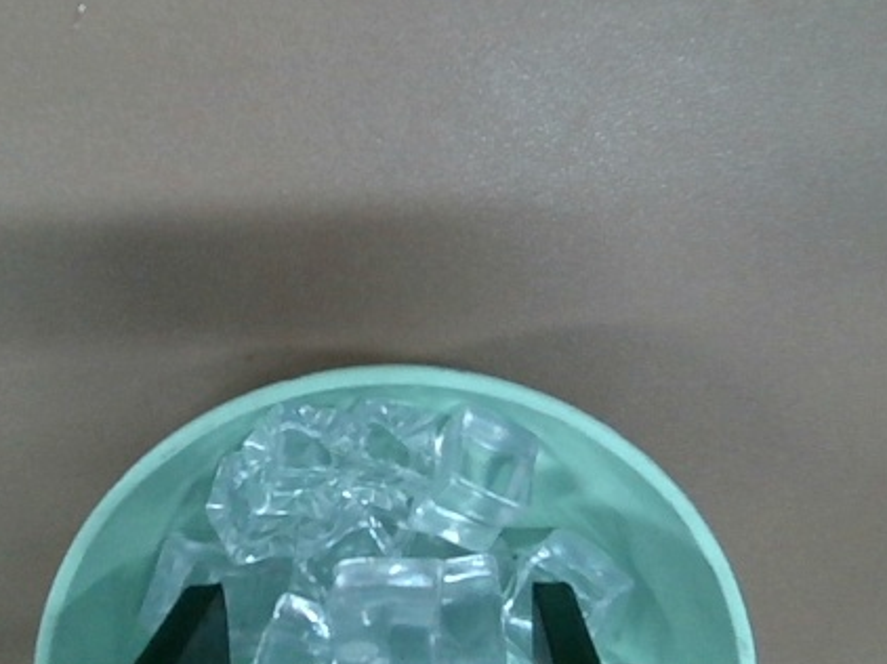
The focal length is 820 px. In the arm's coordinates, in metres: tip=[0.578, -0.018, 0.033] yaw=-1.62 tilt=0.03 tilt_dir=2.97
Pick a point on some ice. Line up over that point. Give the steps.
Ice: pixel (476, 499)
Spot straight below the gripper: (382, 582)
Error right in the picture ≈ 0.021 m
Error up in the picture ≈ 0.018 m
Picture right, in the arm's axes = (cos(yaw), sin(yaw)) = (cos(-1.62), sin(-1.62)) = (-0.049, -0.999)
Picture up, in the arm's axes = (-sin(yaw), cos(yaw)) = (0.999, -0.049)
Move = error right × picture right + error up × picture up = 0.021 × (-0.049, -0.999) + 0.018 × (0.999, -0.049) = (0.017, -0.022) m
New position = tip + move = (0.578, -0.018) + (0.017, -0.022) = (0.595, -0.040) m
Distance to move = √(0.017² + (-0.022)²) = 0.028 m
Lined up before moving (within 0.02 m)? 0.028 ≥ 0.02, so no
